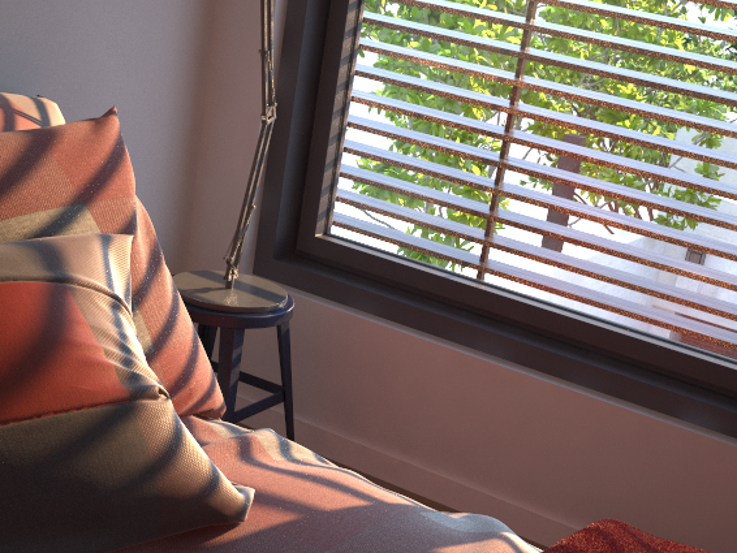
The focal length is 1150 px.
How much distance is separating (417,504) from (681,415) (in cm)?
99

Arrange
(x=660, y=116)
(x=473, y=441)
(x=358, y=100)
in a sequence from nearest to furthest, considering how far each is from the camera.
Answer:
1. (x=660, y=116)
2. (x=473, y=441)
3. (x=358, y=100)

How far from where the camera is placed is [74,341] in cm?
158

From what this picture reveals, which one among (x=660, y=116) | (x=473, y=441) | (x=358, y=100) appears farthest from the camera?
(x=358, y=100)

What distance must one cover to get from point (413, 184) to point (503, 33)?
1.53 ft

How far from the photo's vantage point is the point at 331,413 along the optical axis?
313 centimetres

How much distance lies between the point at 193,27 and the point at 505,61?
82cm

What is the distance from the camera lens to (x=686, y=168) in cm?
269

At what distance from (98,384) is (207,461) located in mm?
189

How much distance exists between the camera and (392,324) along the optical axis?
3017 millimetres

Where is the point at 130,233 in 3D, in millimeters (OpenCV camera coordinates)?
(-406, -72, 2043)

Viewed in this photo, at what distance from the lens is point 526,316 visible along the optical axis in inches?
115

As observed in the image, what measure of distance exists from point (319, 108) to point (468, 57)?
1.47ft

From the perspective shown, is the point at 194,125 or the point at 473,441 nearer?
the point at 473,441

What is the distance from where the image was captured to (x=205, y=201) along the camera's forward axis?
3.25 meters

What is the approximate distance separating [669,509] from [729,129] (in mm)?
901

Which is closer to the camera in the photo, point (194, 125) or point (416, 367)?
point (416, 367)

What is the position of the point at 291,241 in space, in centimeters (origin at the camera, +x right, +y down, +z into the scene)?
(-21, -10, 327)

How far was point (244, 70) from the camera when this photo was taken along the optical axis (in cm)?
311

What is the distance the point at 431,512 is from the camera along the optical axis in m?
1.90

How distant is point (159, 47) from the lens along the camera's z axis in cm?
299

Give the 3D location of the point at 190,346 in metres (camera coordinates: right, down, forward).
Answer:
(-0.31, 0.12, 2.07)
